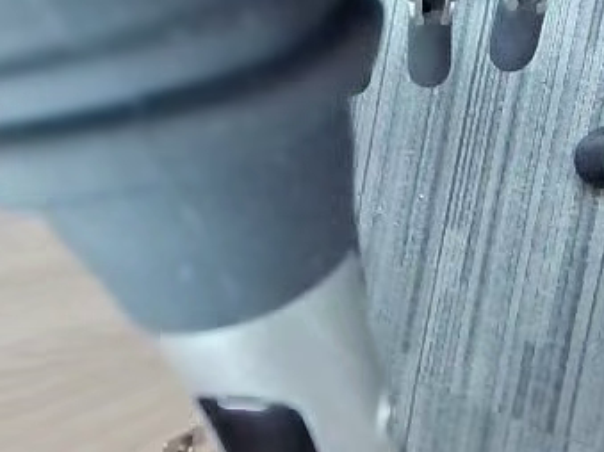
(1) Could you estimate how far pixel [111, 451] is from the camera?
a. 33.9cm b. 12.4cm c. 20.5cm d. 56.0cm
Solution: d
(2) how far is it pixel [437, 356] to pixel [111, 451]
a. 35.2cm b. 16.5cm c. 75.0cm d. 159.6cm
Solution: a
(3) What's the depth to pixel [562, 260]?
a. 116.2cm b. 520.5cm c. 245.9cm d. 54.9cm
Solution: d
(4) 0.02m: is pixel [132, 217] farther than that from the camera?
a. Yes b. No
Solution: a
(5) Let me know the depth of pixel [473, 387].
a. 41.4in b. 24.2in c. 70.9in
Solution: b
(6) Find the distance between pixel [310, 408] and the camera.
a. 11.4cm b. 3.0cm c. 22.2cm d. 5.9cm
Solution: d
